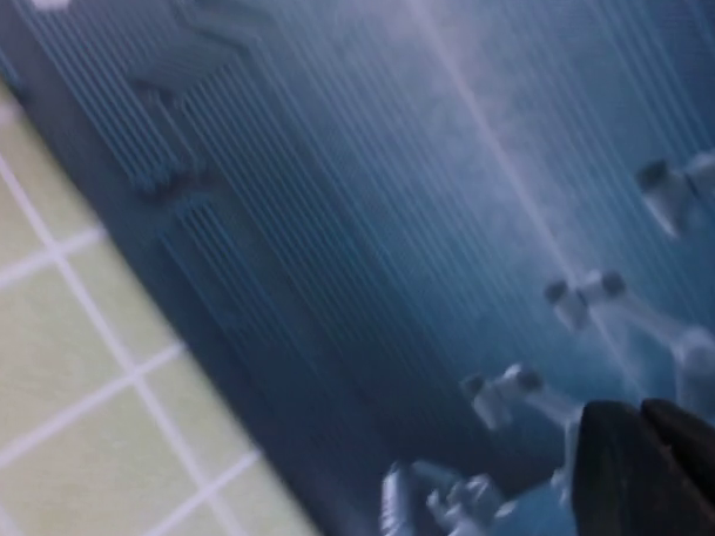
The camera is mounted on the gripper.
- Is pixel [87, 56] nearer the camera than pixel [310, 87] is? Return a boolean.
- true
- Depth to pixel [422, 331], please.
- Around 25.8 centimetres.
- please estimate depth for pixel [194, 5]
- About 24.7 centimetres from the camera.
- So how far away from us is pixel [377, 377] in this picture?
- The depth is 24.6 centimetres.
- What's the range from the camera to pixel [427, 92]?
- About 26.1 centimetres.
- Taking depth into account, what's the distance between pixel [422, 331] and pixel [427, 92]?
- Approximately 8.9 centimetres.
